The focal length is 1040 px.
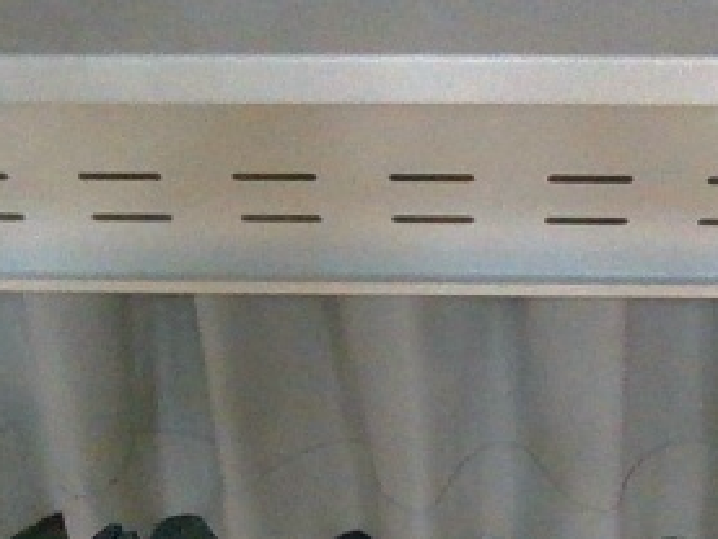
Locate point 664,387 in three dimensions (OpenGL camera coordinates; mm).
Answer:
(240, -93, -794)

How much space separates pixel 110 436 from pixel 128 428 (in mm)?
16

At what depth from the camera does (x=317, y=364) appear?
2.682 ft

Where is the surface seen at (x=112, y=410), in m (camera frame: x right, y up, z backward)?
(-0.187, -0.108, -0.801)

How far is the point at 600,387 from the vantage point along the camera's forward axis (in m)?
0.77

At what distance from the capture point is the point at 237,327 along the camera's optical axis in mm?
769

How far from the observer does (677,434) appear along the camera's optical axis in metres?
0.79

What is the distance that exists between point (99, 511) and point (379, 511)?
21.0 centimetres

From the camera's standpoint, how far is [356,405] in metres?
0.82

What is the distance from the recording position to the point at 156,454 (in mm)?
805

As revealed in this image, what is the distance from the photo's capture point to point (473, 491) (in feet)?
2.52

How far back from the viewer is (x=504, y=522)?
763mm

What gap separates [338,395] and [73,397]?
20.1cm

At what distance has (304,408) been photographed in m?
0.82

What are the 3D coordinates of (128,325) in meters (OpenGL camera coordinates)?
(-0.174, -0.043, -0.800)

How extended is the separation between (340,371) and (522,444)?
15.4 cm
